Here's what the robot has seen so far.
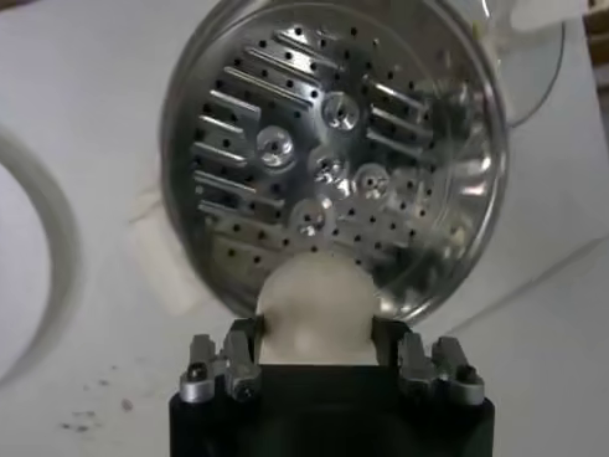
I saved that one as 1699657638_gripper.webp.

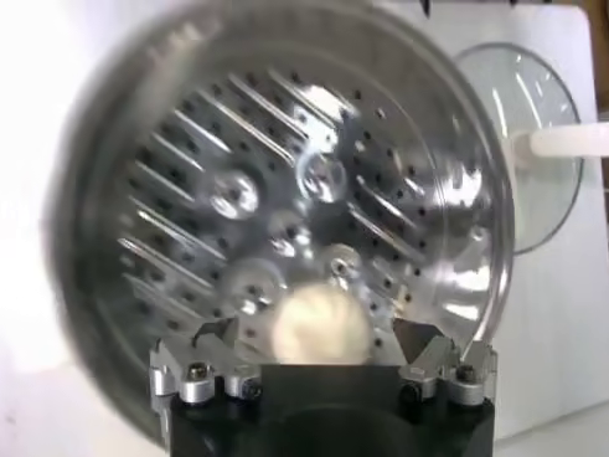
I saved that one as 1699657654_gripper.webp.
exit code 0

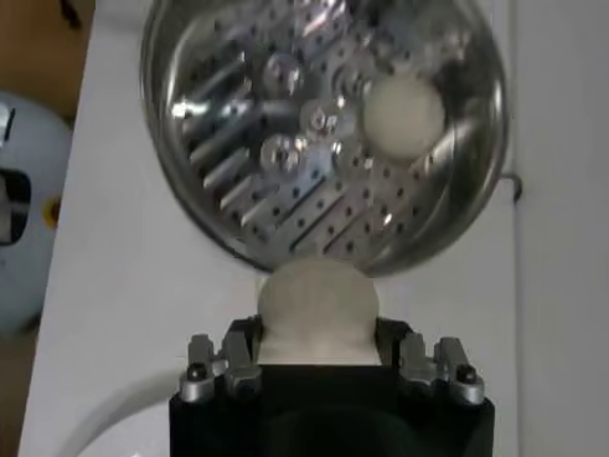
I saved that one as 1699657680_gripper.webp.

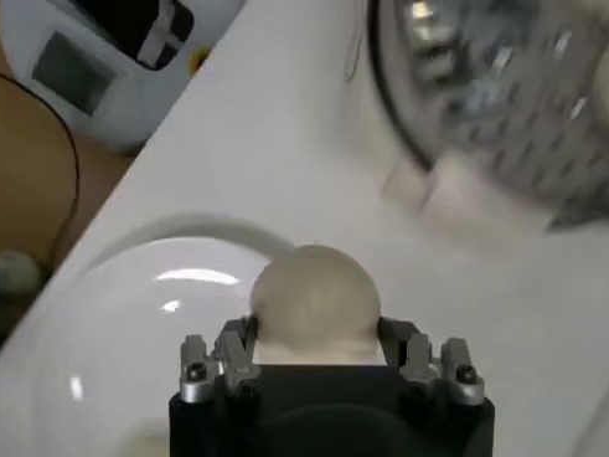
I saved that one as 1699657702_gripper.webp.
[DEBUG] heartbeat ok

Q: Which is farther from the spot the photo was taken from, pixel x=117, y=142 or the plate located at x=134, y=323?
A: Pixel x=117, y=142
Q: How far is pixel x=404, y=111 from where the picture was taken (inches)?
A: About 12.1 in
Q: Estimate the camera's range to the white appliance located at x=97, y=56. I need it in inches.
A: About 35.5 in
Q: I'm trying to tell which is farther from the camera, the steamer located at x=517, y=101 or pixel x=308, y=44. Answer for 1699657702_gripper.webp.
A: Pixel x=308, y=44
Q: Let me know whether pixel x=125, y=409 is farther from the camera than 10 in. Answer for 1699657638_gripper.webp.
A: Yes
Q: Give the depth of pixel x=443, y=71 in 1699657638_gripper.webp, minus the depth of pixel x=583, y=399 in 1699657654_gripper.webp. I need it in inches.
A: -10.1 in
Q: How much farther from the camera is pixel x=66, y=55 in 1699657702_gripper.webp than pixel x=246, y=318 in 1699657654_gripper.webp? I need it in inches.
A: 23.7 in
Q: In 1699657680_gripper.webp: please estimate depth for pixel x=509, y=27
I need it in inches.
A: About 25.1 in
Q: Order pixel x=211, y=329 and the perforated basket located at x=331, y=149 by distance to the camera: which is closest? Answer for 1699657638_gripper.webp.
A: The perforated basket located at x=331, y=149
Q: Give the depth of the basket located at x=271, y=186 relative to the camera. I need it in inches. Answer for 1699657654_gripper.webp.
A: About 12.2 in
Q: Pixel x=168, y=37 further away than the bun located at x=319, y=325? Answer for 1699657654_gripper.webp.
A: No
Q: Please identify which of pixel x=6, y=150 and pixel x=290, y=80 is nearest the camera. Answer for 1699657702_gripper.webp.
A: Pixel x=290, y=80
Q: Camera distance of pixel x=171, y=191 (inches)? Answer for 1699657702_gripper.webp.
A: About 17.1 in
